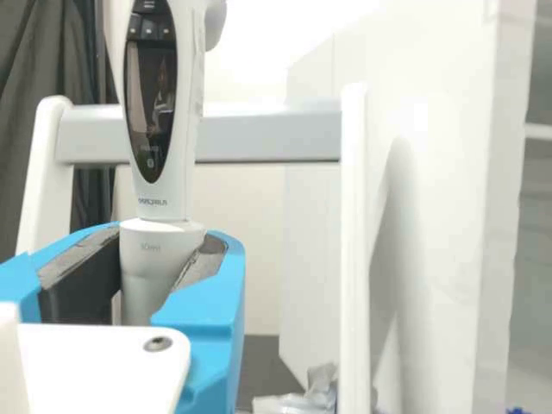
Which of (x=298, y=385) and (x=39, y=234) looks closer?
(x=39, y=234)

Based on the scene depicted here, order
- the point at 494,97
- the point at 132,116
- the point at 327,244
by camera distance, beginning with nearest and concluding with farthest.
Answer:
the point at 132,116
the point at 494,97
the point at 327,244

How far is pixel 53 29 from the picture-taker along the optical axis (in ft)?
3.545

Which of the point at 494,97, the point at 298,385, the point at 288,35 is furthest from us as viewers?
the point at 288,35

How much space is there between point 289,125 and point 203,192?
87.0 cm

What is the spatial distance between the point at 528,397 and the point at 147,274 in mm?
468

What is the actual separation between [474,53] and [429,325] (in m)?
0.202

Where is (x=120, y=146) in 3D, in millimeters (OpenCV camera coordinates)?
(-140, -53, 333)

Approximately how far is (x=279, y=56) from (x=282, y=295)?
0.765 meters

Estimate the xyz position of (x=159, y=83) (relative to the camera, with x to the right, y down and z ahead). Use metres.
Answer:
(-0.033, -0.035, 0.106)

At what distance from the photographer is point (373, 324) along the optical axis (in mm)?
368

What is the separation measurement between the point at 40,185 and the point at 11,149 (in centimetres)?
85.8

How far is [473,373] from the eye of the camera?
261mm

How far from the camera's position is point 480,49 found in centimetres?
25.4

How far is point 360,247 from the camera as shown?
11.11 inches

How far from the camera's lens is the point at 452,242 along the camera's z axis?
10.86 inches

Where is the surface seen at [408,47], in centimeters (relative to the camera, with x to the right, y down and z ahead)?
(10.7, -13.3, 31.6)

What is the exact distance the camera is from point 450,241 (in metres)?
0.278

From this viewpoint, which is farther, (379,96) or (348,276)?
(379,96)

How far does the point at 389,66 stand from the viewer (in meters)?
0.340

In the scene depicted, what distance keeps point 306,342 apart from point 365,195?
27.6 cm

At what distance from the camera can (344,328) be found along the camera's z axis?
0.909 ft

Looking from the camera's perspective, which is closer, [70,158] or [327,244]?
[70,158]
